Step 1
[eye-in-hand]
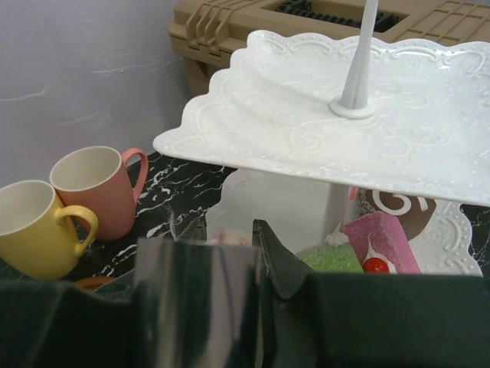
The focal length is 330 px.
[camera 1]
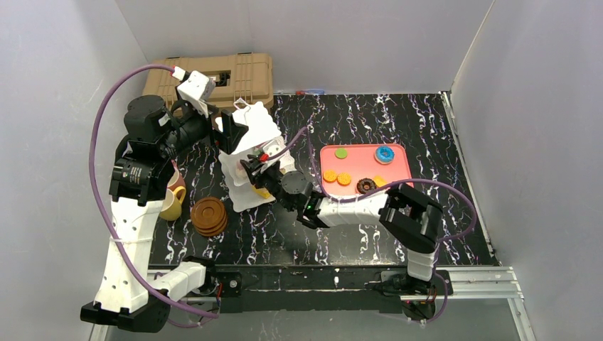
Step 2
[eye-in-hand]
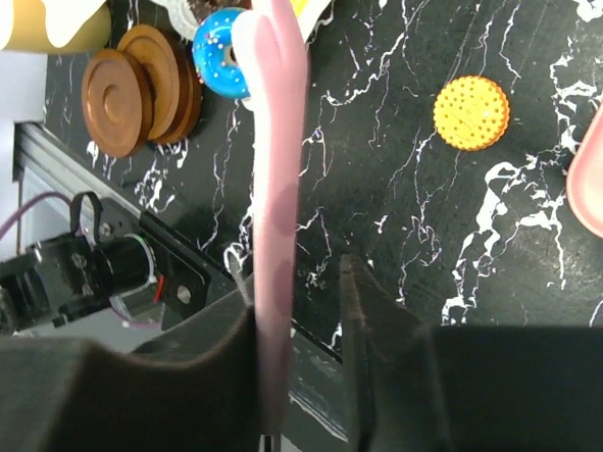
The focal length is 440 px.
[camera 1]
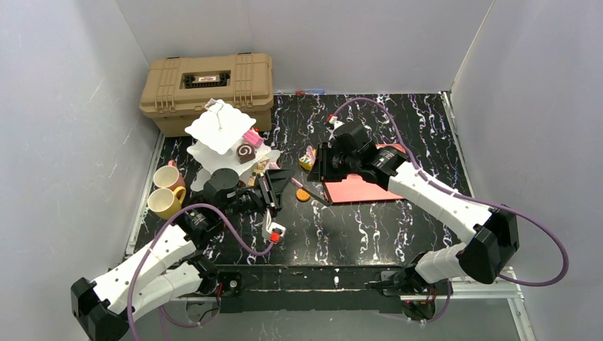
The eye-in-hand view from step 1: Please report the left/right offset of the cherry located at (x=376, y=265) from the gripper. 7.9 cm right
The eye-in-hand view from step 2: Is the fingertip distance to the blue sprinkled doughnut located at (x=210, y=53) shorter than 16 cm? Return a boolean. false
